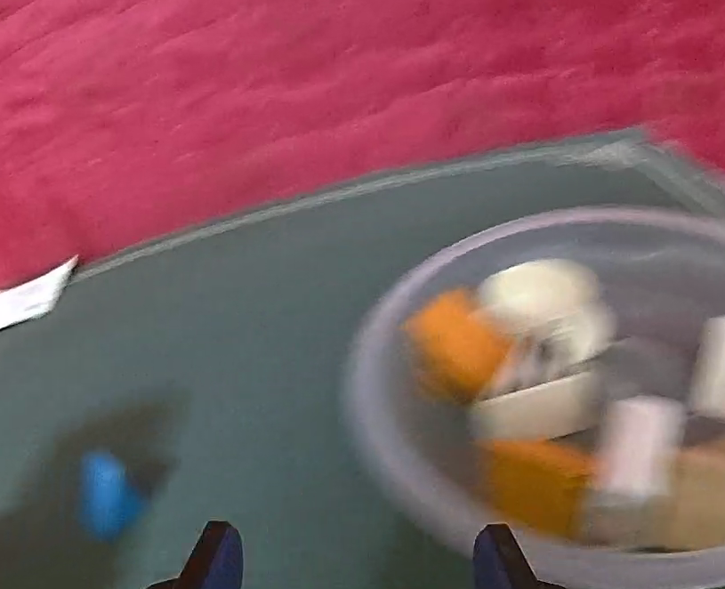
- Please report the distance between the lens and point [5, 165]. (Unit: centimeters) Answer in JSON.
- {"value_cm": 53.3}
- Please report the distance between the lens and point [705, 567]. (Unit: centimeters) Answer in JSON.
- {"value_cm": 11.1}
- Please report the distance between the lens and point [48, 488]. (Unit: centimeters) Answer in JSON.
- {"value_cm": 26.2}
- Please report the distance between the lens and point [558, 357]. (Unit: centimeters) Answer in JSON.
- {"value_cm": 20.4}
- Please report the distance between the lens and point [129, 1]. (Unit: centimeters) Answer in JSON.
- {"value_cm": 46.2}
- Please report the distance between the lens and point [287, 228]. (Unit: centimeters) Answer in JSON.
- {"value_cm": 48.0}
